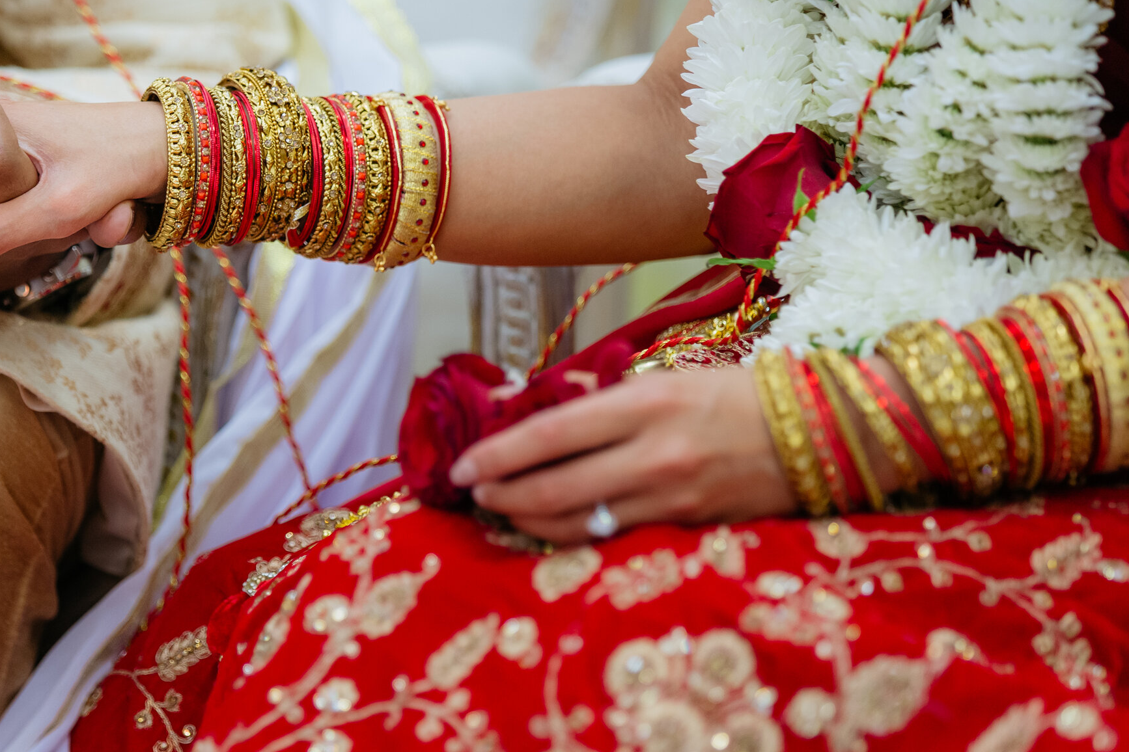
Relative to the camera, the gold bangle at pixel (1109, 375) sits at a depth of 45.5cm.
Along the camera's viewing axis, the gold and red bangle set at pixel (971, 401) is 45.7cm out.
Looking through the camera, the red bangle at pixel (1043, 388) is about 45.7cm away.
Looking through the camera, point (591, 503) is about 45.8cm away.
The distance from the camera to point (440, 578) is 46.4cm.
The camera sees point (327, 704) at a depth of 46.1cm.
